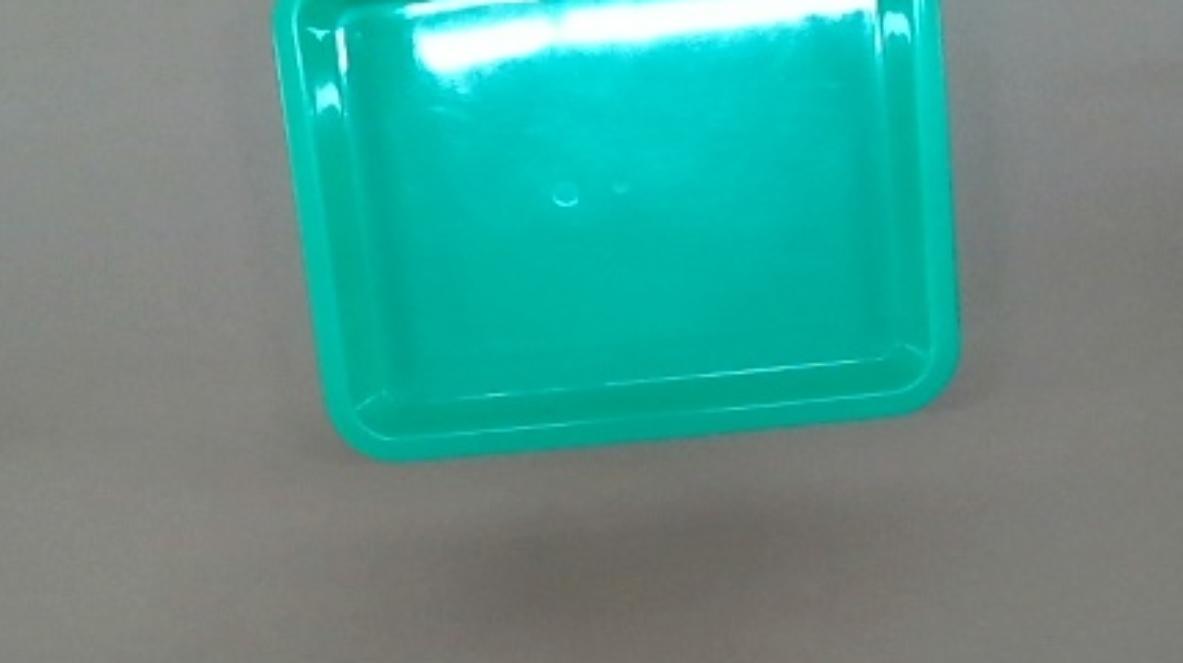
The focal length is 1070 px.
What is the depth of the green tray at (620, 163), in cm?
54.2
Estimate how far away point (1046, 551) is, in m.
0.591
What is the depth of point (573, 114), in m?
0.566
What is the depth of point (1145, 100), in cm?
55.6
